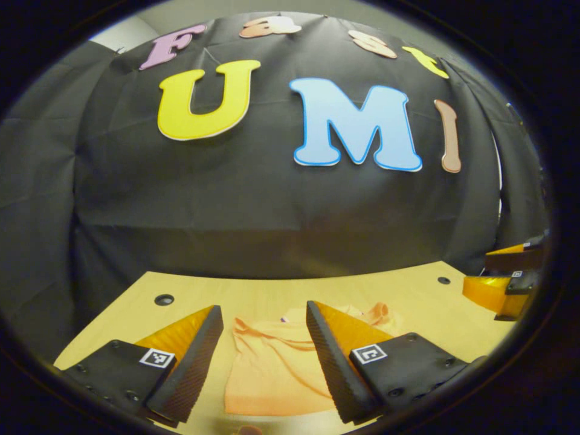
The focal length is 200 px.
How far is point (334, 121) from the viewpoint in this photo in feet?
1.495

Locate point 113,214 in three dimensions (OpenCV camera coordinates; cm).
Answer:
(-57.1, -1.6, 43.8)

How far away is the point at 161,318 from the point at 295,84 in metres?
0.761

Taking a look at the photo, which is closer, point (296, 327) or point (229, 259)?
point (296, 327)

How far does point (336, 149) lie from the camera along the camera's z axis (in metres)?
0.475

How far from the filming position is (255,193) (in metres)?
0.485

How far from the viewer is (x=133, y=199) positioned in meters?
0.443

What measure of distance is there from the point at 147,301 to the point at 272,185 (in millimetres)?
483

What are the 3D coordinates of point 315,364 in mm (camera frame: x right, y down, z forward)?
(61, 301, 253)

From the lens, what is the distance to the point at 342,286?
513mm

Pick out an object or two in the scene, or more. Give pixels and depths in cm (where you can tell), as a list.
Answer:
- desk [419,299]
- black cloth wall [250,211]: 49.2 cm

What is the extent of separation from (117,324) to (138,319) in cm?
6.2

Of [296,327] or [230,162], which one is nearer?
[296,327]

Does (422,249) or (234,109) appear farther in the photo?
(422,249)

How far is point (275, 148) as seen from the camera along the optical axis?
1.542ft

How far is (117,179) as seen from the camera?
41.7 cm

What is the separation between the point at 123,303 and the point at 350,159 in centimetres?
75.3

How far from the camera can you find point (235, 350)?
0.855 feet
